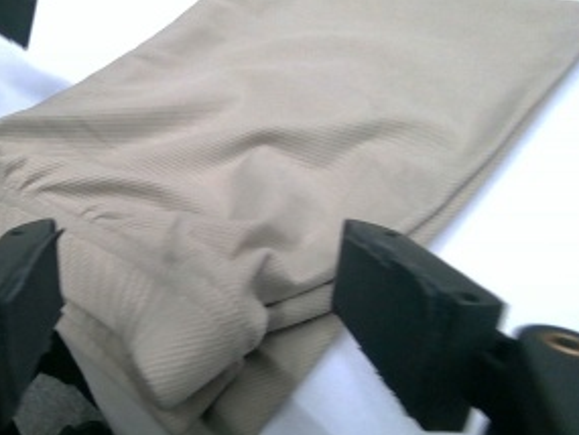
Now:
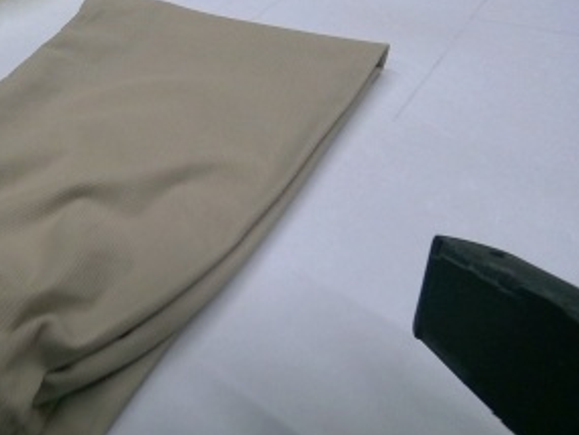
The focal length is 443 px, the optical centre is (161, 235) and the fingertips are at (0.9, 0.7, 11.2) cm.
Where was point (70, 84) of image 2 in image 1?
[235, 33]
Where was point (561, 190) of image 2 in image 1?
out of view
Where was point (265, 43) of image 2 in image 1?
[451, 2]
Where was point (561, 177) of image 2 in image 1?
out of view
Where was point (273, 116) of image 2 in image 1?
[468, 79]
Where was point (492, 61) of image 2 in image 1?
out of view
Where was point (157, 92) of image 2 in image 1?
[330, 47]
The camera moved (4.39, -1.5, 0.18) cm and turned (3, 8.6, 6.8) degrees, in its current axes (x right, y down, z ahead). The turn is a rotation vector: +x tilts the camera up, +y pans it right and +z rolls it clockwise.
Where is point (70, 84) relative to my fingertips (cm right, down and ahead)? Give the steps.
In image 1: (235, 33)
Lens distortion: small
With the camera's turn undone = (235, 33) rotated by (-3, -8.6, -6.8) degrees = (145, 59)
Parallax in x = 145 - 70 = 75 px
Pixels from centre = 145 - 161 = -16 px
Depth = (focal length * move right - pixels from centre * move ahead) / parallax = (443 * 4.39 - (-16) * 0.18) / 75 = (1944.77 - (-2.88)) / 75 = 1947.65 / 75 = 26.0 cm
Right of the camera = (x - centre x) * depth / focal length = (70 - 161) * 26.0 / 443 = -5.3 cm
Down from the camera = (y - centre y) * depth / focal length = (84 - 235) * 26.0 / 443 = -8.9 cm
Offset = (right, down, depth) - fingertips = (-5.3, -8.9, 26.0) - (0.9, 0.7, 11.2) = (-6.2, -9.6, 14.8) cm
Between the fingers? no
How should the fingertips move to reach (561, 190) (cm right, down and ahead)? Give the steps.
In image 1: out of view, so can't triangulate
Estimated depth ≈ 17.4 cm
Right of the camera ≈ 15.9 cm
Down from the camera ≈ -1.8 cm
Offset = (right, down, depth) - fingertips = (15.9, -1.8, 17.4) - (0.9, 0.7, 11.2) = (15.0, -2.5, 6.2) cm
Between the fingers? no
